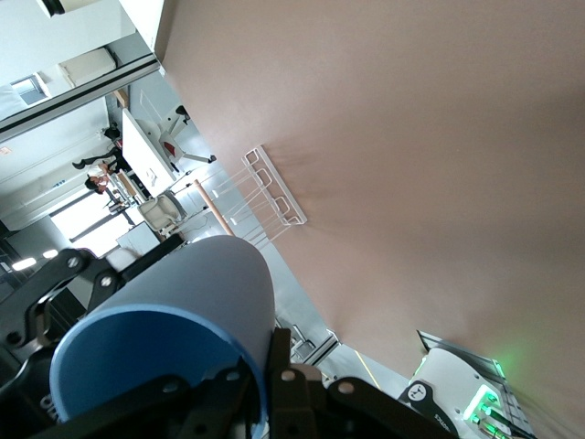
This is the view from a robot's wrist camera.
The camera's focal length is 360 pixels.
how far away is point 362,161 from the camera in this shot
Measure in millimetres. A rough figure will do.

roughly 622 millimeters

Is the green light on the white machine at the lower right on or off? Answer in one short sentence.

The green light is on.

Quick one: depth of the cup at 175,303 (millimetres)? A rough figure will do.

roughly 116 millimeters

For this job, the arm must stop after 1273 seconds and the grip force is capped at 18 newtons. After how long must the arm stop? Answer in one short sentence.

The arm must stop after 1273 seconds.

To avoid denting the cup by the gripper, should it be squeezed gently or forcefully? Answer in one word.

Gently

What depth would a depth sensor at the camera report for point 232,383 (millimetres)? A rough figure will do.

roughly 113 millimeters

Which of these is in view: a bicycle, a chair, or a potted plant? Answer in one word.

Chair

